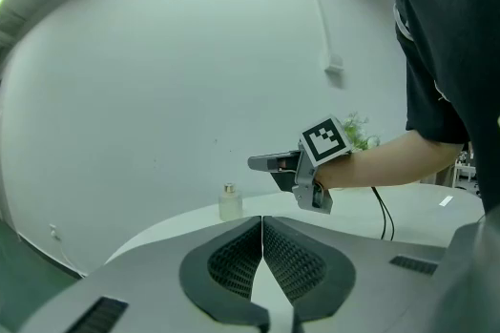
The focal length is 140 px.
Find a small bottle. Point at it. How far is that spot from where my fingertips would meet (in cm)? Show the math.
Where the fingertips would meet: at (271, 213), depth ≈ 11.0 cm
Small bottle: at (229, 202), depth ≈ 37.1 cm
Forward = object depth - fingertip depth = 37.1 - 11.0 = 26.1 cm
Right of the fingertips ≈ -9.5 cm
Down from the fingertips ≈ 9.8 cm
Total distance = √(forward² + right² + down²) = √(26.1² + (-9.5)² + 9.8²) = 29.5 cm
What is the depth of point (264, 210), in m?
0.47
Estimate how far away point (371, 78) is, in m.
0.68
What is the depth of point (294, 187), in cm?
25.0
